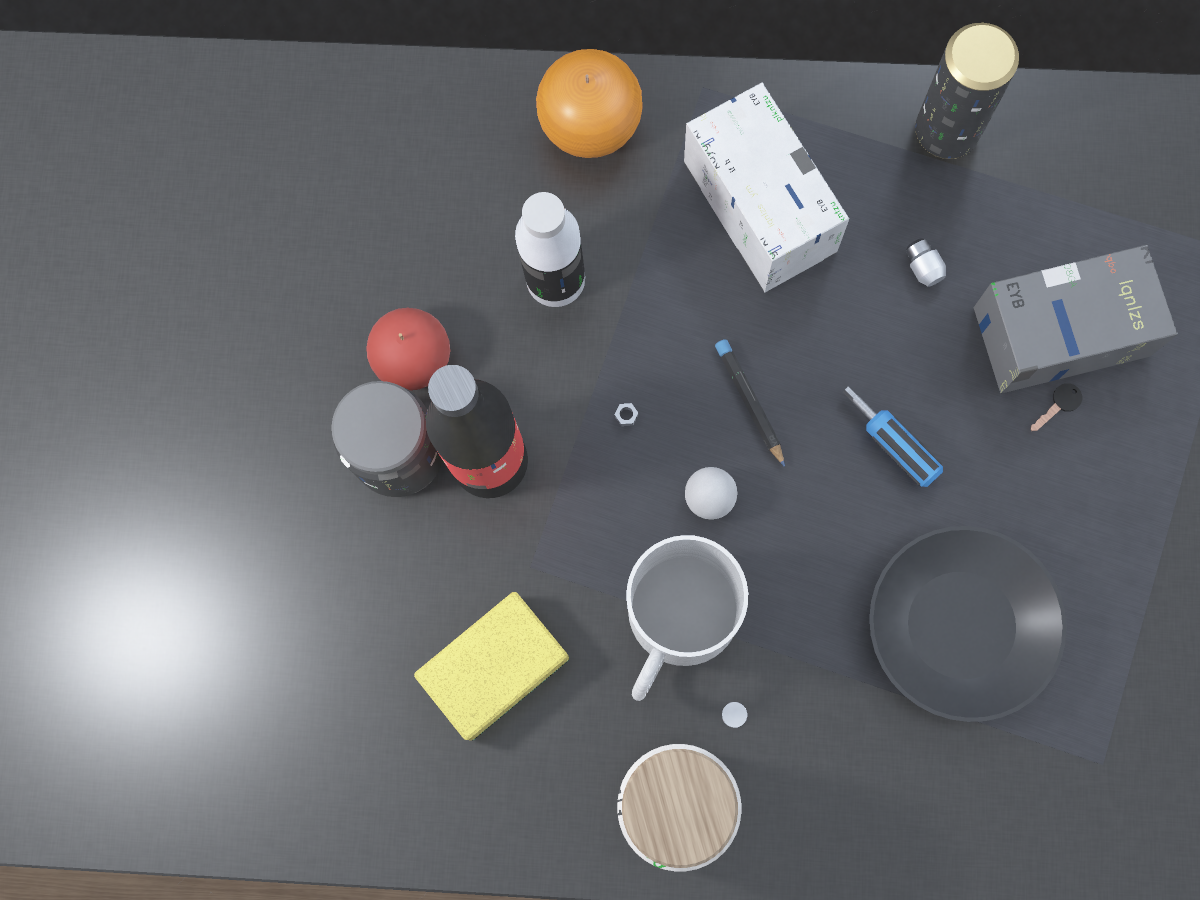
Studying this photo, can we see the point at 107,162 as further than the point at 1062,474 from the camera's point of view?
Yes

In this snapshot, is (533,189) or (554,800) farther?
(533,189)

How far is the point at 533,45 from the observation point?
65.99 inches

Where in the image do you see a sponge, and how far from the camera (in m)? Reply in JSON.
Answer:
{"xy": [491, 667], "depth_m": 1.104}

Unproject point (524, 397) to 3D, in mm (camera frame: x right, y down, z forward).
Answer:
(-59, -41, 1183)

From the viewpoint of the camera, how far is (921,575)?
1.14 m

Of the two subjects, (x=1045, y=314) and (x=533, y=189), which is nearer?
(x=1045, y=314)

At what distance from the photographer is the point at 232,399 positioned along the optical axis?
1190mm

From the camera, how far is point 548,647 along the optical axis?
1.11 m

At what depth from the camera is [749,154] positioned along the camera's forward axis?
1.14 meters

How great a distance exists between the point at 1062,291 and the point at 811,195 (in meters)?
0.20

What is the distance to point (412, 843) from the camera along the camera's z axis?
3.659ft

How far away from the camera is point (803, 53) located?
65.32 inches

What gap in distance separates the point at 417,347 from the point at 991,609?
0.48 m

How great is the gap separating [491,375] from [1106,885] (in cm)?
59.7

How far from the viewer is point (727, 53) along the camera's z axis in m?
1.67

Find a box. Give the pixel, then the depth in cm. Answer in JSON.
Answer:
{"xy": [764, 187], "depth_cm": 113.0}

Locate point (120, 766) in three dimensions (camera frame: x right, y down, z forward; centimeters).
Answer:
(-36.2, 23.9, 113.4)

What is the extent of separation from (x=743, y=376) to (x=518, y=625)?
0.26m
